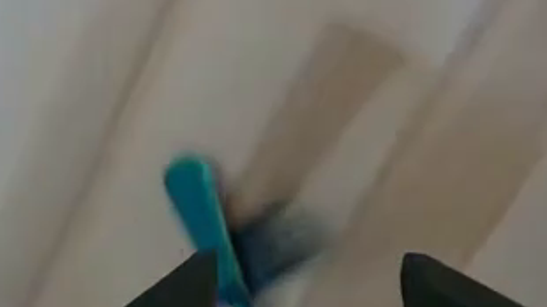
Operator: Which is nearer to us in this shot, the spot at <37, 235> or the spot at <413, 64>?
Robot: spot at <413, 64>
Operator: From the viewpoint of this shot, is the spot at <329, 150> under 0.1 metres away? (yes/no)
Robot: No.
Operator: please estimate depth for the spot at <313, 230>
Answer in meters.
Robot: 0.212
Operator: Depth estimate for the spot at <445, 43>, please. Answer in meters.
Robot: 0.194
